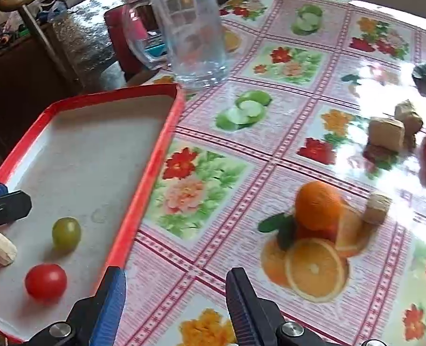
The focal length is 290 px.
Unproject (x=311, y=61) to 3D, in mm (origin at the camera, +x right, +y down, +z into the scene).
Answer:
(141, -156, 374)

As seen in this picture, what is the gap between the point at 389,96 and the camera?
30.3 cm

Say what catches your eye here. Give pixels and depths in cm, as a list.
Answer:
- small tan block (377, 209): 18.3 cm

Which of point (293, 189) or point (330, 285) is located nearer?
point (330, 285)

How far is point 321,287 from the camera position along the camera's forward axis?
17.2cm

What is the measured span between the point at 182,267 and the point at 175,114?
0.155 metres

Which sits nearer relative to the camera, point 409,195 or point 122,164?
point 409,195

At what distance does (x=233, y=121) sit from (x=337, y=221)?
154 mm

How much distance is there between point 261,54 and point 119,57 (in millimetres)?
279

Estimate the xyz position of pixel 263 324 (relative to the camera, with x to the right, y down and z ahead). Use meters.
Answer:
(0.017, 0.045, 0.080)

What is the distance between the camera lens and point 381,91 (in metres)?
0.310

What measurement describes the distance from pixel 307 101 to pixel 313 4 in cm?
24.9

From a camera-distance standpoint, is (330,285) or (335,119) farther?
(335,119)

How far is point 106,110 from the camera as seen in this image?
0.356m

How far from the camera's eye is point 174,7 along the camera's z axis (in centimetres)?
30.0

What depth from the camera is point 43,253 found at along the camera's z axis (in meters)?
0.219

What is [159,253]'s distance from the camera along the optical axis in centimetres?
20.9

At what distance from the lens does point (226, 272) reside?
0.191m
